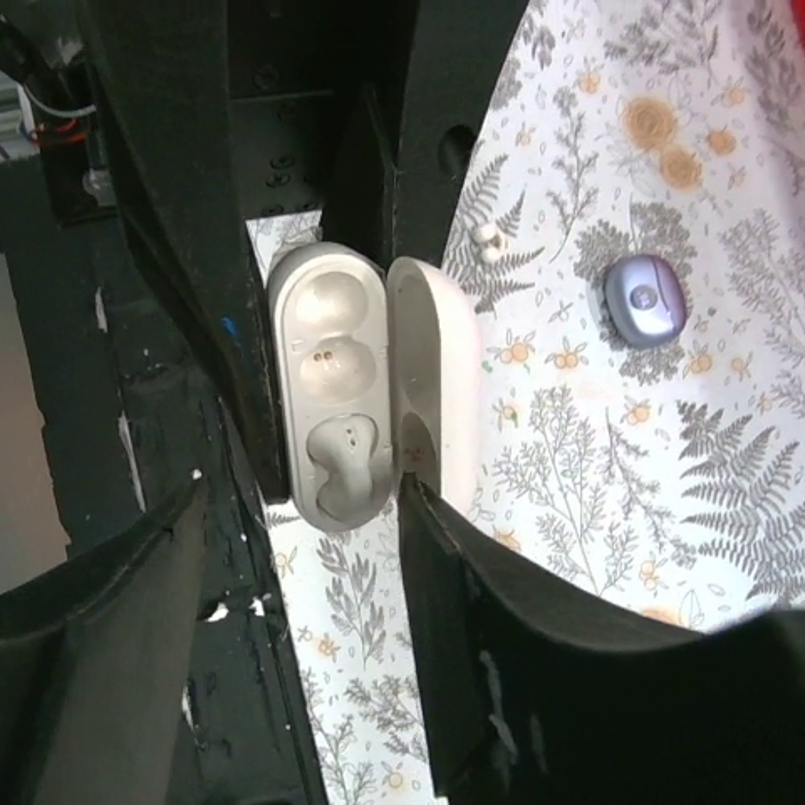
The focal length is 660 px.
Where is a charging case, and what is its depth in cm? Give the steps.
Position in the image: (378, 359)
Edges: (280, 392), (478, 368)
Apparent size = sqrt((478 - 280)^2 + (392 - 368)^2) = 199 px
Actual size ≈ 4.1 cm
Depth = focal length * actual size / apparent size = 660 * 4.1 / 199 = 13.6 cm
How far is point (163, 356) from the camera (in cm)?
45.0
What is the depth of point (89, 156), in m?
0.453
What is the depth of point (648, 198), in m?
0.470
